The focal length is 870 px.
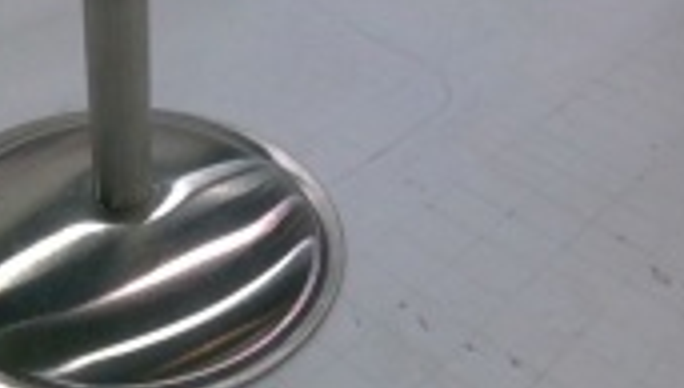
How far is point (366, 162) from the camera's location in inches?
13.55

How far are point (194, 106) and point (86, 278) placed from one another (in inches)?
4.36

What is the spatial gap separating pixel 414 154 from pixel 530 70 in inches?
3.92

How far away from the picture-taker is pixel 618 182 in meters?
0.353

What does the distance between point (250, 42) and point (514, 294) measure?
7.24 inches

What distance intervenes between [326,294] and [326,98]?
120mm

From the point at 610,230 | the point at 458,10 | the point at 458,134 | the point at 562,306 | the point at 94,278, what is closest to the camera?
the point at 94,278

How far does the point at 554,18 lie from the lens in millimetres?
465

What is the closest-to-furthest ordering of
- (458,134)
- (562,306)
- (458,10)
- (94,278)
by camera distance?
(94,278), (562,306), (458,134), (458,10)

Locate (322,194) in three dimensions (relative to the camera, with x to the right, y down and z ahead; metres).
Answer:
(-0.008, 0.000, 0.321)

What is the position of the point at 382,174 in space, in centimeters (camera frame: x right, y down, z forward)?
(1.5, -0.8, 33.9)

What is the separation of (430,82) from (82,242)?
18.3 cm

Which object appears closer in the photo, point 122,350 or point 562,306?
point 122,350

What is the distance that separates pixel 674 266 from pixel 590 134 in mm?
81

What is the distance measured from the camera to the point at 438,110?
380mm

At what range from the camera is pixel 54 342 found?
0.251m

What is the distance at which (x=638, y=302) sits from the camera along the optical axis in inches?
11.82

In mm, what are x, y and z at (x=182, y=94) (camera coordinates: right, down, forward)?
(-68, -43, 366)

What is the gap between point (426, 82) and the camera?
397 mm

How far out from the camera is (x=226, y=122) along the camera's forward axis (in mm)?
354

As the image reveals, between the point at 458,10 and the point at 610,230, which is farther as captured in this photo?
the point at 458,10

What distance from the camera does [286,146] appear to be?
0.346 meters

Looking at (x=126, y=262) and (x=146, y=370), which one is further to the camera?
(x=126, y=262)
